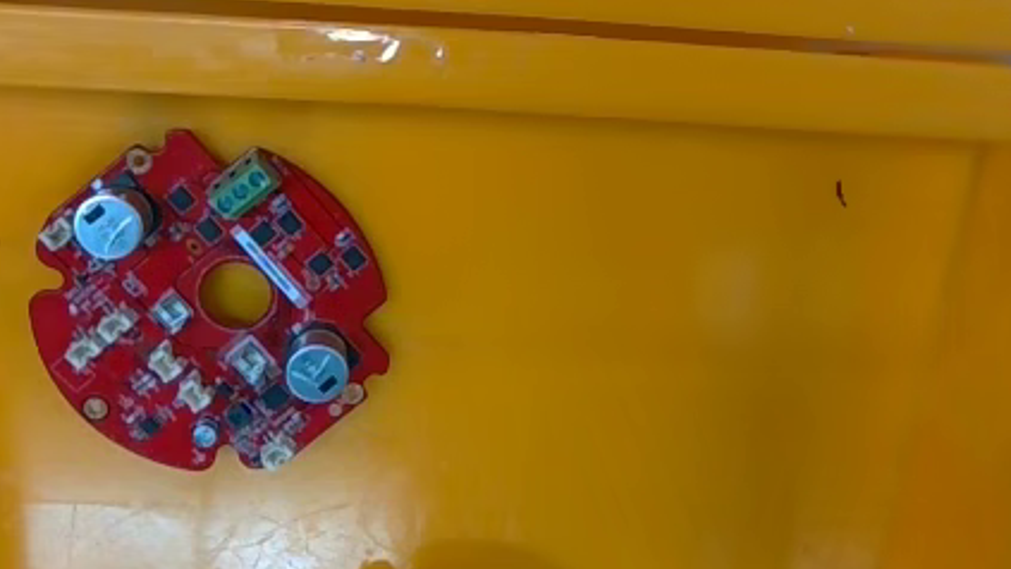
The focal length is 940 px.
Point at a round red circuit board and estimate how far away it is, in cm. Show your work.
Location: (142, 352)
Edges: (99, 176), (316, 437)
Size in pixels = √((316 − 99)² + (437 − 176)²) = 339 px
Real size ≈ 9.1 cm
Depth = focal length × real size ÷ size in pixels = 940 × 9.1 ÷ 339 = 25.2 cm
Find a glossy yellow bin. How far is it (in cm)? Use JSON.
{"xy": [727, 156], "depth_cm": 25.1}
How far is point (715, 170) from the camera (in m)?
0.25
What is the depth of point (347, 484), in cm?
28.3
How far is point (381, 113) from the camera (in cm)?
24.3
